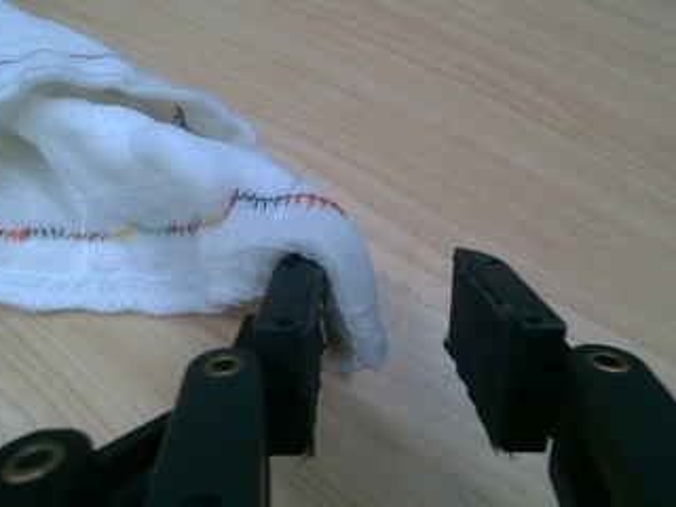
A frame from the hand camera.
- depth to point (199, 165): 0.119 metres
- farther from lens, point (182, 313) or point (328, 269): Point (182, 313)
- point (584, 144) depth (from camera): 0.203 metres
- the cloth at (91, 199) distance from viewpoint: 0.143 metres
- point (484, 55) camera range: 0.232 metres
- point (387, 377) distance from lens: 0.143 metres
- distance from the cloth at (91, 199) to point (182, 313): 0.046 metres
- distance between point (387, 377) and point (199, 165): 0.083 metres
